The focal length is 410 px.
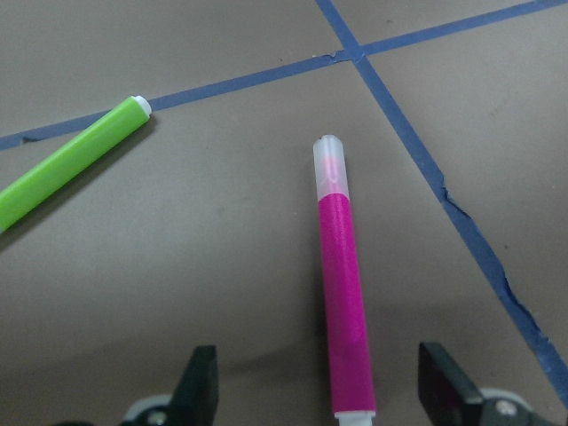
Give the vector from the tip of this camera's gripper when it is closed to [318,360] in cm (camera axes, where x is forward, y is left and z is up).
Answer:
(1.1, -0.2, -0.4)

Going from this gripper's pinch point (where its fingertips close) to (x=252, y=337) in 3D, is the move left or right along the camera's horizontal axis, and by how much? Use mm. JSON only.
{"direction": "left", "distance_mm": 26}

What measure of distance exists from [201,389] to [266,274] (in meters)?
0.074

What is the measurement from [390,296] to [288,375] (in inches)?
2.19

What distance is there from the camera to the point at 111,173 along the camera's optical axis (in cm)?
22.3

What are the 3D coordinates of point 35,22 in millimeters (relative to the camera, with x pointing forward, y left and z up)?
(291, 178, 135)

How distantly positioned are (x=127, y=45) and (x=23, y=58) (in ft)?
0.228

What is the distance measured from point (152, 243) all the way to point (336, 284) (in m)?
0.092

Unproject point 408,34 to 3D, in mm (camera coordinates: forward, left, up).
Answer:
(268, -80, 116)

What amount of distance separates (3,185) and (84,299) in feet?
0.290

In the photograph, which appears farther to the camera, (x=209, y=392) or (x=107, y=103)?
(x=107, y=103)

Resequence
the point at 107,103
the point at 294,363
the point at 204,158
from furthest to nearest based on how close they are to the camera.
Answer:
the point at 107,103 → the point at 204,158 → the point at 294,363

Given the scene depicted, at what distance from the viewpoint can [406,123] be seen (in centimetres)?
23.1

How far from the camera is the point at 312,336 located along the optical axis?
0.577 feet

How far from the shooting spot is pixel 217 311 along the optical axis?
18.3 cm

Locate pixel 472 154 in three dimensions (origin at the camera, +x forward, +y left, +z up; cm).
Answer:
(21.9, -9.9, 3.1)

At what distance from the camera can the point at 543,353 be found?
0.168 meters

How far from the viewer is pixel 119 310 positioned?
7.29 inches

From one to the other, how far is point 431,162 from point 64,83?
22.7 centimetres

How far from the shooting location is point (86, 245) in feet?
0.662

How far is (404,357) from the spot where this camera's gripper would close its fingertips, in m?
0.038

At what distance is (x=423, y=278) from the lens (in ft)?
0.612

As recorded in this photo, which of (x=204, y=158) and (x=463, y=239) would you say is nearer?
(x=463, y=239)

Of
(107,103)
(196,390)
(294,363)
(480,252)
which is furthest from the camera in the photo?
(107,103)

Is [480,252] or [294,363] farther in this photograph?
[480,252]

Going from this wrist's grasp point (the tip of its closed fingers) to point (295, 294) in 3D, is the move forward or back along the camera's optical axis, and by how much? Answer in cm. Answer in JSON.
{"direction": "forward", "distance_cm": 2.5}

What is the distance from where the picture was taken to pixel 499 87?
0.242 meters
